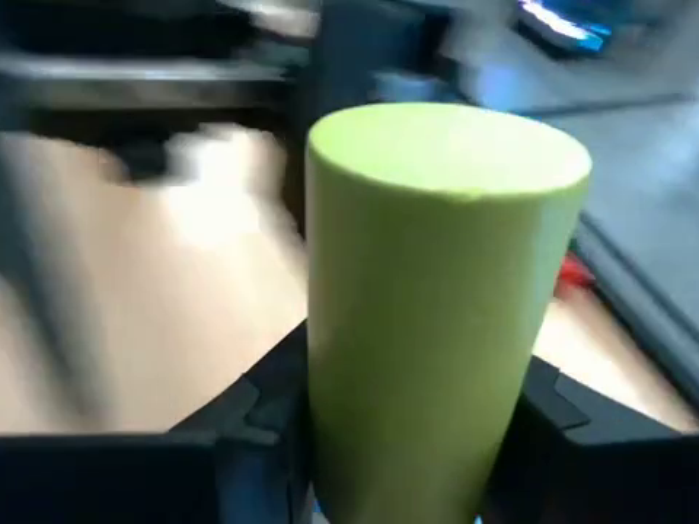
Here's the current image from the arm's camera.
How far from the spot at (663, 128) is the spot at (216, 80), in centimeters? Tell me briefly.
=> Close to 322.7 centimeters.
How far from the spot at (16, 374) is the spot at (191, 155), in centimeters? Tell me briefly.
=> Close to 25.2 centimeters.
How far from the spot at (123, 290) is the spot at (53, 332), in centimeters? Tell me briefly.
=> Close to 30.4 centimeters.
